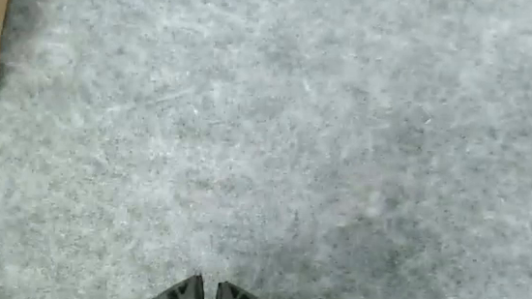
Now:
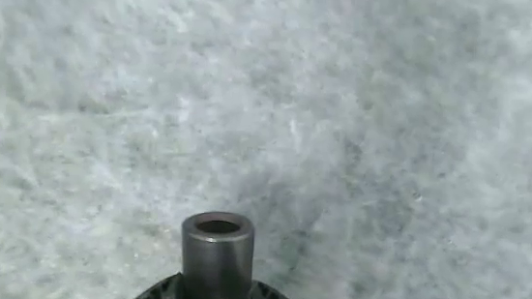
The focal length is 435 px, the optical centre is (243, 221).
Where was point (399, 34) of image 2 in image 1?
[383, 6]
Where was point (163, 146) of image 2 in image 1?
[204, 119]
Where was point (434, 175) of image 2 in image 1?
[439, 104]
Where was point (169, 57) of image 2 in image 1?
[200, 55]
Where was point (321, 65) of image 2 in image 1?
[323, 39]
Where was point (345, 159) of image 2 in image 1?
[357, 104]
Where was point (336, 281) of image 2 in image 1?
[369, 202]
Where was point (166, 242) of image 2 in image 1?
[216, 191]
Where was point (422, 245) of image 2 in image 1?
[442, 161]
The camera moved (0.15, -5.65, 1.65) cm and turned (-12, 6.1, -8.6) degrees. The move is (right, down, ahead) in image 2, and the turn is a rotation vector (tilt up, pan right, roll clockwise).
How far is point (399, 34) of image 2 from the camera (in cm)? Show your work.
Match in image 1: (383, 6)
Lens distortion: small
Corrected for the turn = (383, 6) rotated by (12, -6.1, 8.6) degrees = (389, -88)
Shift in y = -88 - 34 = -122 px
Pixels from centre = -88 - 221 = -309 px
Depth = (focal length * move down - pixels from centre * move ahead) / shift = (435 * (-5.65) - (-309) * 1.65) / (-122) = (-2457.75 - (-509.85)) / (-122) = -1947.9 / (-122) = 16.0 cm
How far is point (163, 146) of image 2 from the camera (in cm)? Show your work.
Match in image 1: (204, 119)
Lens distortion: small
Corrected for the turn = (204, 119) rotated by (12, -6.1, 8.6) degrees = (176, 5)
Shift in y = 5 - 146 = -141 px
Pixels from centre = 5 - 221 = -216 px
Depth = (focal length * move down - pixels from centre * move ahead) / shift = (435 * (-5.65) - (-216) * 1.65) / (-141) = (-2457.75 - (-356.4)) / (-141) = -2101.35 / (-141) = 14.9 cm
